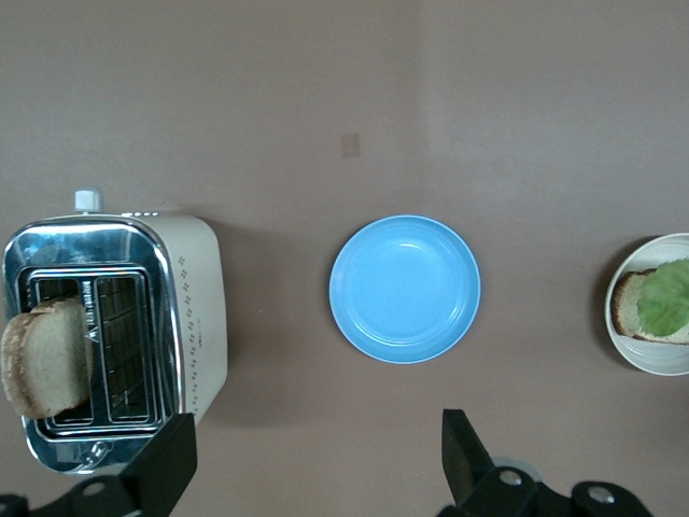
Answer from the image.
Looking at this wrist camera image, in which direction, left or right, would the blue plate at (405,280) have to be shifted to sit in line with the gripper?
left
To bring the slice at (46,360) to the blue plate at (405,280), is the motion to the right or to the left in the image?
right
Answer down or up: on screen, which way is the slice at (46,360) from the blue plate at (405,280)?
down
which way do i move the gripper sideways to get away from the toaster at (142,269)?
right
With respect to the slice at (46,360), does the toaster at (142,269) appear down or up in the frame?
up
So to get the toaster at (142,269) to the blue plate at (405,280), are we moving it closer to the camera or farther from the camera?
farther
